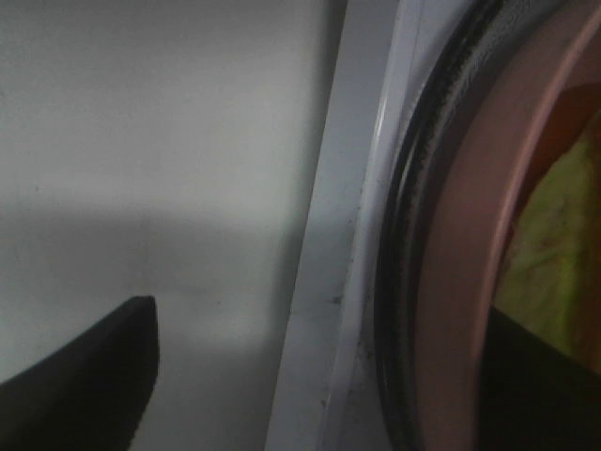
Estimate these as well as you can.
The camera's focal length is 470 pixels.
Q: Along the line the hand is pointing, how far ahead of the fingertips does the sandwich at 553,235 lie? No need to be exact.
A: About 2 centimetres
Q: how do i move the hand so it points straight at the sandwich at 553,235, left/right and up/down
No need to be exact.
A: 7 centimetres right, 2 centimetres up
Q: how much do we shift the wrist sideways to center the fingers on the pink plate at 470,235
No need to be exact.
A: 4 centimetres right
